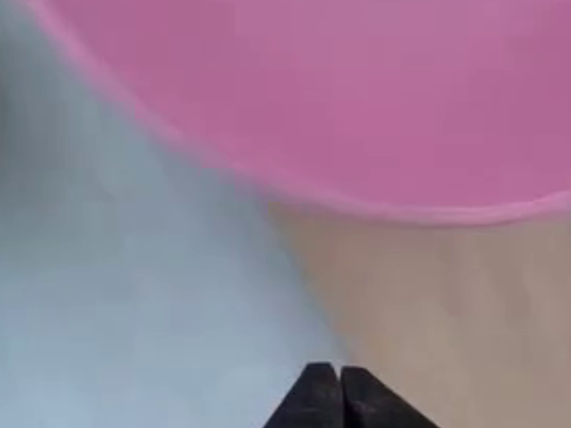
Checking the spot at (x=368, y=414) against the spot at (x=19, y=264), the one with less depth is the spot at (x=368, y=414).
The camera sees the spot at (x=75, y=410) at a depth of 0.233 meters.
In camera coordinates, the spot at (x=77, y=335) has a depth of 0.230 meters.
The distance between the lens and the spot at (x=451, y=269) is 0.183 meters.
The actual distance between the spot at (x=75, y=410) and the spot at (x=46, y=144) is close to 0.093 meters.
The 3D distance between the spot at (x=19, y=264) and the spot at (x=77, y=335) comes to 0.031 meters.
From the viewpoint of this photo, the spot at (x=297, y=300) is 0.230 meters away.
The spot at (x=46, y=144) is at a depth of 0.224 meters.
